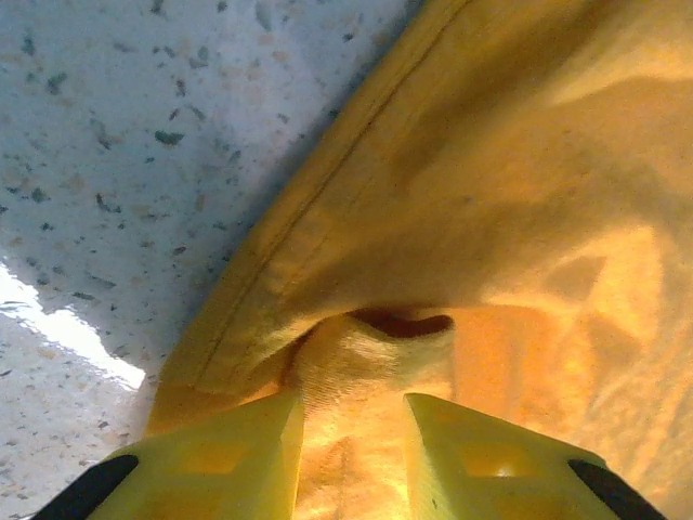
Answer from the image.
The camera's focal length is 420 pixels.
Q1. i need the depth for the stitched hem seen at 325,184
Give it in millimeters. Tell me briefly.
A1. The stitched hem seen at 325,184 sits about 82 mm away.

Q2. Say the depth of the spot at pixel 497,378. Give it in millimeters. Tell me briefly.
A2. Close to 140 mm.

Q3. Please determine how far apart the spot at pixel 497,378 and the stitched hem seen at 325,184 are. Give it in millimeters. Tell me briefly.
A3. That's roughly 96 mm.

Q4. How far does the spot at pixel 437,298 lie from the point of view of this shot, in millimeters? Tell me briefly.
A4. About 101 mm from the camera.

Q5. Distance between the spot at pixel 517,113 and the spot at pixel 187,452 please
Give it in millimeters. Tell me briefly.
A5. approx 90 mm

Q6. Camera-to-spot at pixel 517,113 range, in millimeters? Tell me briefly.
A6. Looks like 88 mm.

Q7. So how far away from us is the spot at pixel 31,127 in this picture, in millimeters? Tell me briefly.
A7. That's 63 mm.

